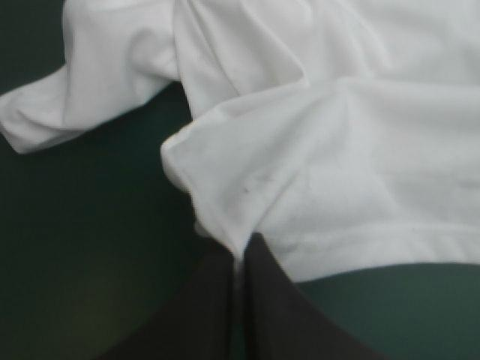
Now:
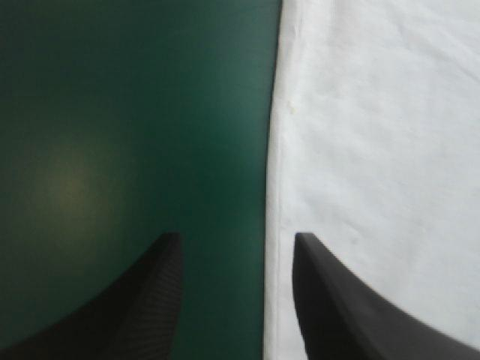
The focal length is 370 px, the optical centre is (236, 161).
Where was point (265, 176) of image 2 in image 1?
out of view
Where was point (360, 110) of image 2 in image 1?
out of view
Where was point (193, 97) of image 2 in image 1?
out of view
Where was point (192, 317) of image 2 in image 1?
out of view
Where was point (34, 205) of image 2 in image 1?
out of view
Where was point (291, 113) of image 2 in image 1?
out of view
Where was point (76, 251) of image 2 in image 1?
out of view
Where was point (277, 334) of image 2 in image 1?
out of view
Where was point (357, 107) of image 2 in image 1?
out of view
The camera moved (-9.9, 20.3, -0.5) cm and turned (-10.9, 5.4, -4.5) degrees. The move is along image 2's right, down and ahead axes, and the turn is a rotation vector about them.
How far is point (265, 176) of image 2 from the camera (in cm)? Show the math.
In image 1: out of view, so can't triangulate
Estimated depth ≈ 24.4 cm
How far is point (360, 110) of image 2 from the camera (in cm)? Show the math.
In image 1: out of view, so can't triangulate
Estimated depth ≈ 24.3 cm
